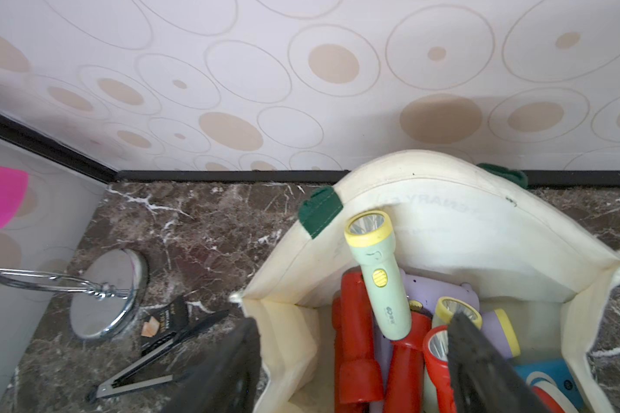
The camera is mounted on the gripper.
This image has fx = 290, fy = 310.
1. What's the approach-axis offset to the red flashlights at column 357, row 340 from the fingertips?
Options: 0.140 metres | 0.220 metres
0.140 metres
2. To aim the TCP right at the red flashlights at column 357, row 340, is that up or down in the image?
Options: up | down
down
